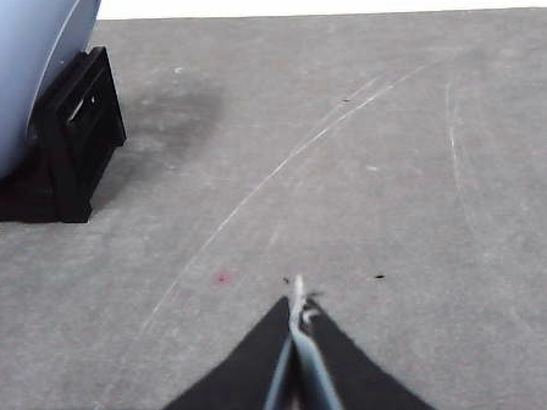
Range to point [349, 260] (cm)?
About 31.9 cm
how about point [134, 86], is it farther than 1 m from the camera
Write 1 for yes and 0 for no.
0
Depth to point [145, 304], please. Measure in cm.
About 29.7 cm
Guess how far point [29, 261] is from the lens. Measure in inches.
About 13.0 in
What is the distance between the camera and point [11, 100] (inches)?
About 11.5 in
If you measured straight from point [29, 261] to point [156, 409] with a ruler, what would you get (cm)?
About 13.8 cm
